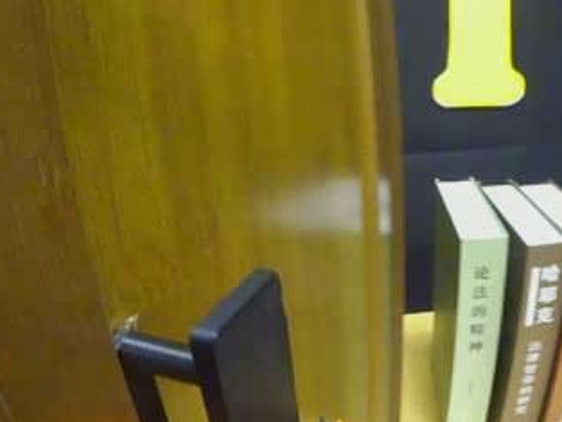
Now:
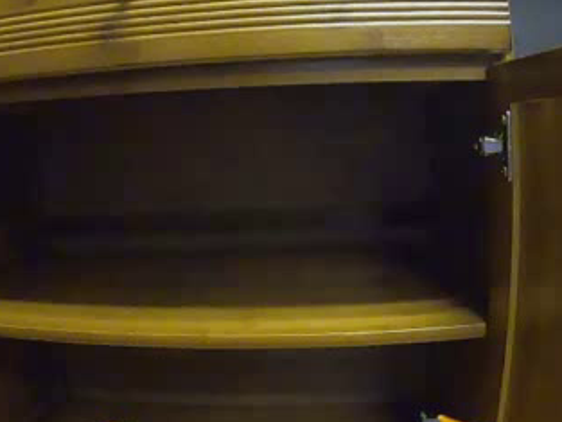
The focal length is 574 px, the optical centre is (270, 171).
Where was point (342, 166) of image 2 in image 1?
hidden
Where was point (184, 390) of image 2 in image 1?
hidden
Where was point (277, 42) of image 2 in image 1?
out of view
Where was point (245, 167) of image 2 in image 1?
hidden
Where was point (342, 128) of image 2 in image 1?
out of view
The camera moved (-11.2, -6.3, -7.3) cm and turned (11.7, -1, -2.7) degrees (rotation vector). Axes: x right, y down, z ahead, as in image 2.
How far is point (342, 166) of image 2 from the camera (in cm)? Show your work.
Same point in image 1: hidden, so can't triangulate
Depth ~ 82.1 cm
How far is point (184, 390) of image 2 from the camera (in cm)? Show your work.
Same point in image 1: hidden, so can't triangulate
Depth ~ 83.1 cm
